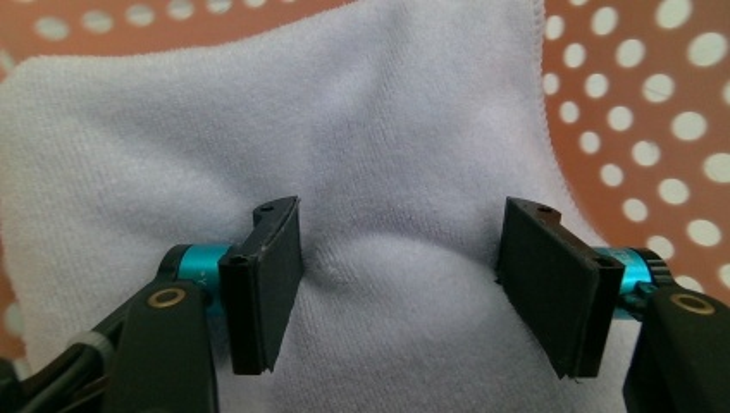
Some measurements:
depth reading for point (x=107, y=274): 88 mm.
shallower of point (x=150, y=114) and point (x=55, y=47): Point (x=150, y=114).
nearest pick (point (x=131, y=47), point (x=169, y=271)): Point (x=169, y=271).
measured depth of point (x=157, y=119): 96 mm.
